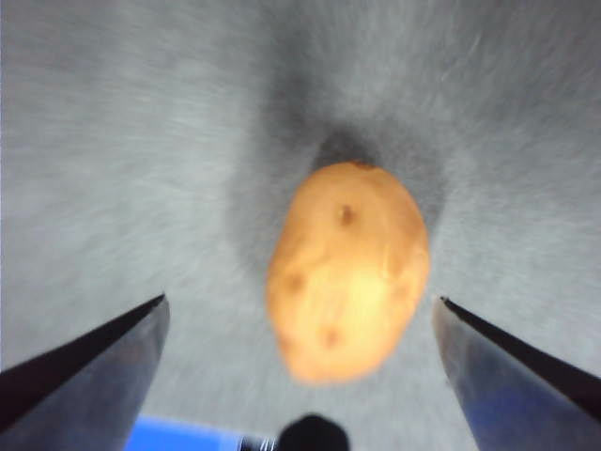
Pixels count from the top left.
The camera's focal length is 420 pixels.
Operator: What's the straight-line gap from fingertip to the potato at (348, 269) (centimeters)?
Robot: 2.9 cm.
